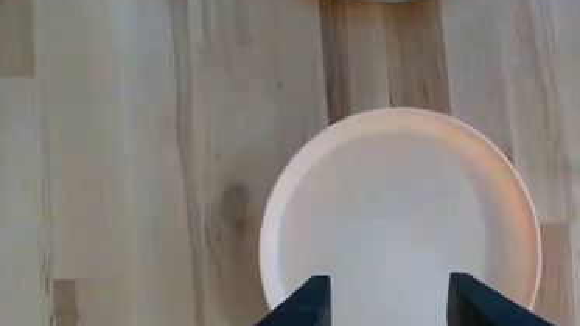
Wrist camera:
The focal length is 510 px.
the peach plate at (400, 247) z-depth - 33.2 centimeters.
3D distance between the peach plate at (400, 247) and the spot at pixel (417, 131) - 8.0 centimeters.
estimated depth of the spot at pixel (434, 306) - 32.6 centimeters.
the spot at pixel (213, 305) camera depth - 31.9 centimeters.
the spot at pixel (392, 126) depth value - 34.0 centimeters.
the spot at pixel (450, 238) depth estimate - 33.5 centimeters.
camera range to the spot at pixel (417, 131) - 34.0 centimeters.
